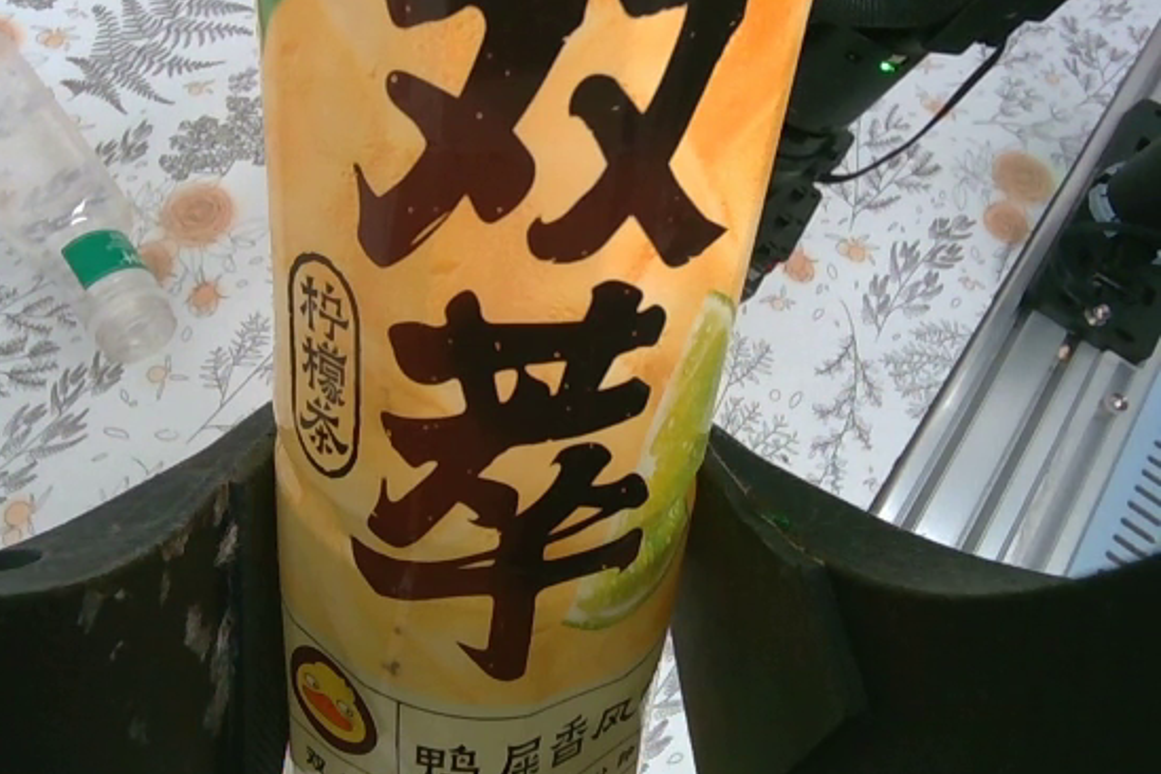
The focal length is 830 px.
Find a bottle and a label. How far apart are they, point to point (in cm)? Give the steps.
Bottle: at (7, 138), depth: about 47.0 cm
Label: at (100, 254), depth: about 39.8 cm
Gap in the image plane: about 11.2 cm
Depth gap = 47.0 - 39.8 = 7.2 cm
Distance = sqrt(gap in the image plane^2 + depth gap^2) = sqrt(11.2^2 + 7.2^2) = 13.3 cm
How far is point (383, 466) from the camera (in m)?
0.08
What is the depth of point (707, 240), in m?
0.08
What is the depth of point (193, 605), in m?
0.08
